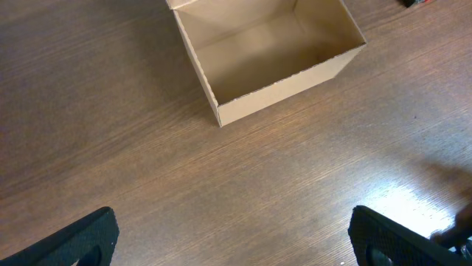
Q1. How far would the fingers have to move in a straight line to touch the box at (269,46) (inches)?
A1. About 13.3 inches from the box.

